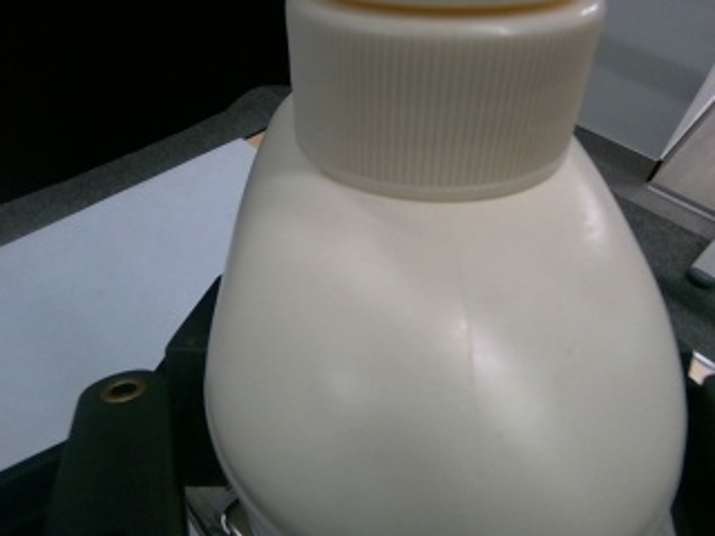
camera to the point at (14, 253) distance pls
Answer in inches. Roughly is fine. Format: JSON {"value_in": 14}
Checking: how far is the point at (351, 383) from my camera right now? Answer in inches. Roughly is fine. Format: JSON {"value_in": 2}
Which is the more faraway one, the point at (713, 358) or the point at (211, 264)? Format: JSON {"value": "point at (713, 358)"}
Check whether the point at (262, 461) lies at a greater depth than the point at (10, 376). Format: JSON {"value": false}
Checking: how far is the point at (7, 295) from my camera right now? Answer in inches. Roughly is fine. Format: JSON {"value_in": 13}
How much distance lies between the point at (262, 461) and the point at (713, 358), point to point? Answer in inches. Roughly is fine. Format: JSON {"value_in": 50}
